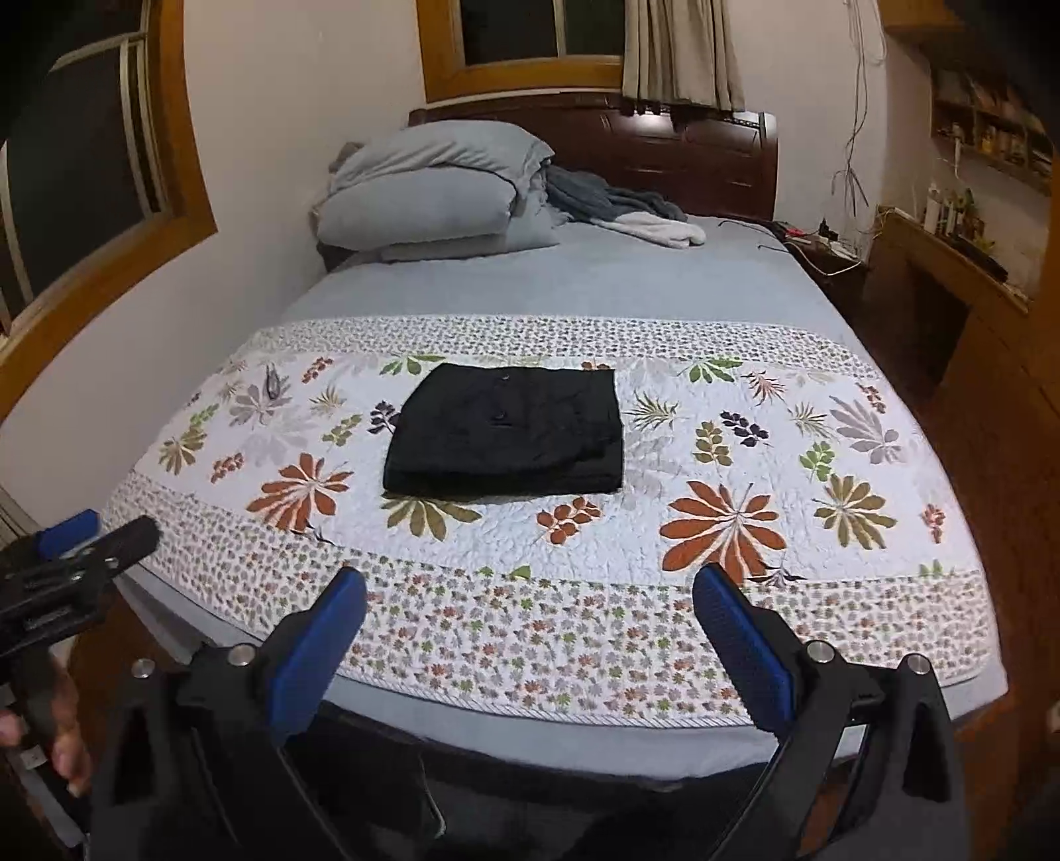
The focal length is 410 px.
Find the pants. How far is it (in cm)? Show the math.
Pixel: (506, 431)
Endpoints: (394, 430), (623, 437)
Size in the image = sqrt((623 - 394)^2 + (437 - 430)^2) = 229 px
True size ≈ 34.5 cm
Depth = focal length * true size / size in the image = 410 * 34.5 / 229 = 61.8 cm
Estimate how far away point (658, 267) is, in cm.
107.3
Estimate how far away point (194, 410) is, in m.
0.759
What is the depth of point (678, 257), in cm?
112.5
